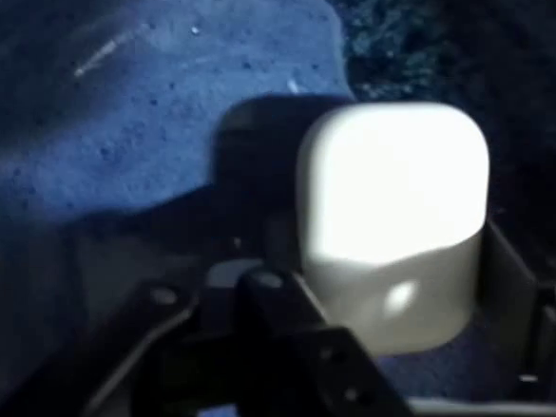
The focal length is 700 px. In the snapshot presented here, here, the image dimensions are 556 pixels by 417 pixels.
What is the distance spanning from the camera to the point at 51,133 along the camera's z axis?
0.557ft

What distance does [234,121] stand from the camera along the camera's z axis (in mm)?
183

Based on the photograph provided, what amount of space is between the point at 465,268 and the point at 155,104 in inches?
3.39

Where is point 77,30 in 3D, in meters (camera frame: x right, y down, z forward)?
(-0.047, -0.042, 0.161)

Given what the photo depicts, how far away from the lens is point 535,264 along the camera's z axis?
0.14 m

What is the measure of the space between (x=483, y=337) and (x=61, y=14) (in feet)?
0.46

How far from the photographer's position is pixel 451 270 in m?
0.16

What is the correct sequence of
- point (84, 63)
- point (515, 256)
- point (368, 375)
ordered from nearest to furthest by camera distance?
1. point (368, 375)
2. point (515, 256)
3. point (84, 63)

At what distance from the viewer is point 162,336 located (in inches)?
4.24

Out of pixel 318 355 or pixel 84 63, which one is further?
pixel 84 63

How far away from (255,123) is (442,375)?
88 mm

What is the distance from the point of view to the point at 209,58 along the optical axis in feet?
0.57

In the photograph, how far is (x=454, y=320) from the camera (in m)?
0.17

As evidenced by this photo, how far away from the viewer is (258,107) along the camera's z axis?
183mm

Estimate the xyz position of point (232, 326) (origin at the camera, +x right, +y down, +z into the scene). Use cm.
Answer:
(-0.8, 2.0, 12.1)

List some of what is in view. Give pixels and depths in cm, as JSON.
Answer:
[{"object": "black bowl", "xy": [110, 74], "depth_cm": 17.0}]

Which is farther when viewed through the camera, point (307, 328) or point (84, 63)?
point (84, 63)

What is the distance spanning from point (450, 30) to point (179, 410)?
4.39 inches
